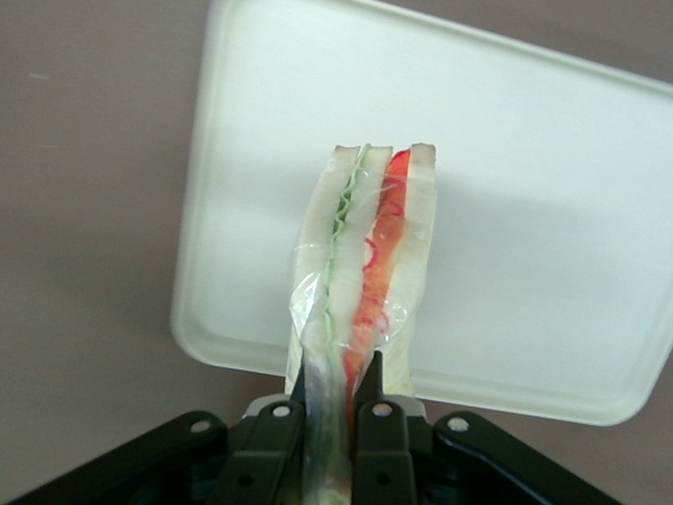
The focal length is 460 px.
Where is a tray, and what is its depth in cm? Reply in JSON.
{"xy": [565, 198], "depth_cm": 32.7}
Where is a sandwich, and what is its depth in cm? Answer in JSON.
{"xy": [366, 259], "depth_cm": 15.3}
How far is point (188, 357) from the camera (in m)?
0.341
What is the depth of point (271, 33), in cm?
28.1
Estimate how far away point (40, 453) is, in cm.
35.4
